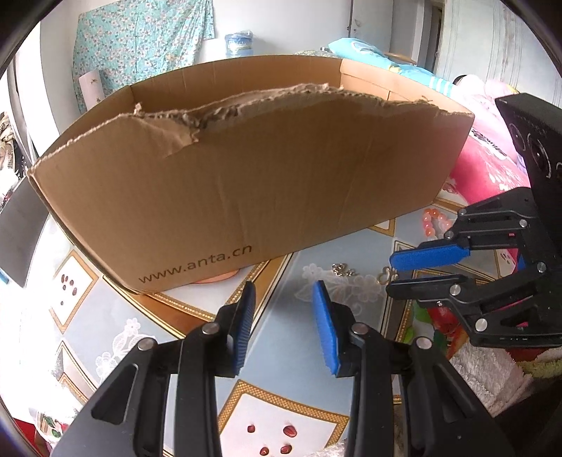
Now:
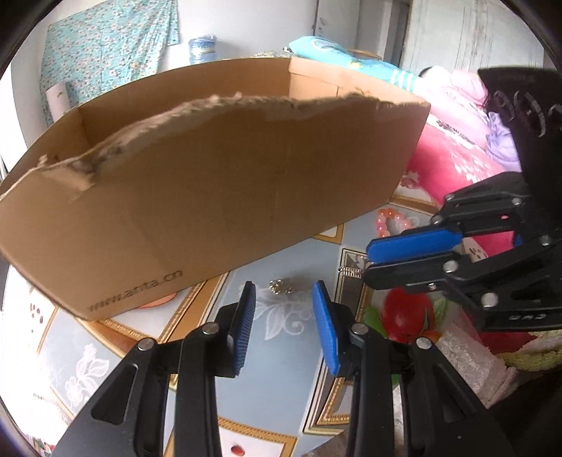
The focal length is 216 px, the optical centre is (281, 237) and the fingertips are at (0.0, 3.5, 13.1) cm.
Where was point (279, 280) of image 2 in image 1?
[341, 264]
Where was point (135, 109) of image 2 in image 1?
[190, 93]
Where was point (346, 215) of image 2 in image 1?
[397, 211]
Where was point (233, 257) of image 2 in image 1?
[301, 238]
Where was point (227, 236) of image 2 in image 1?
[302, 217]
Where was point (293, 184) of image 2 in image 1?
[366, 174]
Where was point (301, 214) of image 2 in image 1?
[365, 204]
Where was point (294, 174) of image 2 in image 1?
[369, 166]
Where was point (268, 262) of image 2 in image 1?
[329, 246]
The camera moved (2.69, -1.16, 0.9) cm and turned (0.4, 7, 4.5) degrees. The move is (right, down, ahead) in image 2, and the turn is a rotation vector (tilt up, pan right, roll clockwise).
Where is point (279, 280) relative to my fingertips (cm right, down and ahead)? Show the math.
In image 1: (341, 264)
Lens distortion: small
Without the rotation = (341, 264) rotated by (-0.4, -7, -4.5) degrees = (315, 261)
Shift in x = 315 − 279 = 36 px
Pixels from centre = 315 − 281 = 34 px
Depth = (focal length × move right − pixels from centre × move ahead) ÷ shift = (216 × 2.69 − 34 × 0.9) ÷ 36 = (581.04 − 30.6) ÷ 36 = 550.44 ÷ 36 = 15.3 cm
Right of the camera = (x − centre x) × depth ÷ focal length = (279 − 281) × 15.3 ÷ 216 = -0.1 cm
Down from the camera = (y − centre y) × depth ÷ focal length = (280 − 237) × 15.3 ÷ 216 = 3.0 cm
Offset = (right, down, depth) − fingertips = (-0.1, 3.0, 15.3) − (0.0, 3.5, 13.1) = (-0.1, -0.5, 2.2) cm
Would closing now pinch that exact spot? no
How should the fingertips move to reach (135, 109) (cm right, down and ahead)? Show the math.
In image 1: (190, 93)
Lens distortion: too large to triangulate
Estimated depth ≈ 17.6 cm
Right of the camera ≈ -16.9 cm
Down from the camera ≈ -14.8 cm
Offset = (right, down, depth) − fingertips = (-16.9, -14.8, 17.6) − (0.0, 3.5, 13.1) = (-16.9, -18.3, 4.5) cm
Would closing now pinch that exact spot? no
